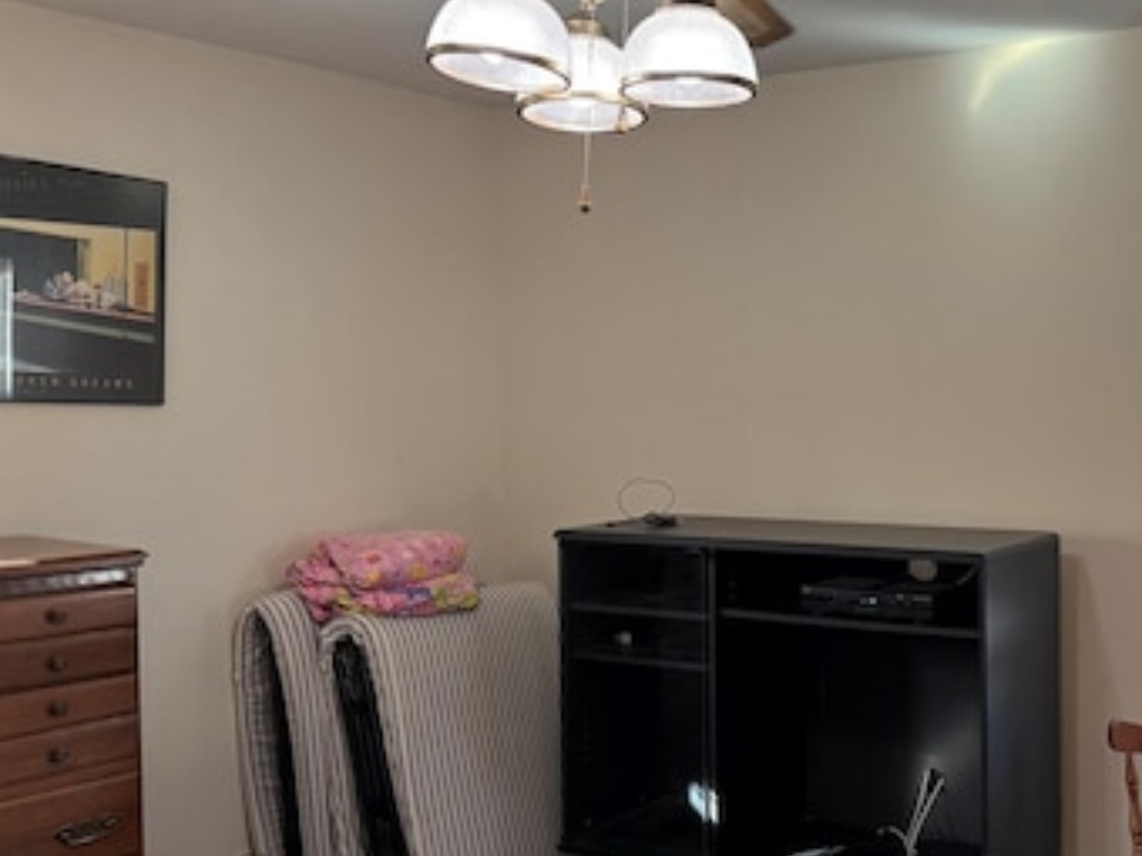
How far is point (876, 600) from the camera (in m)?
3.244
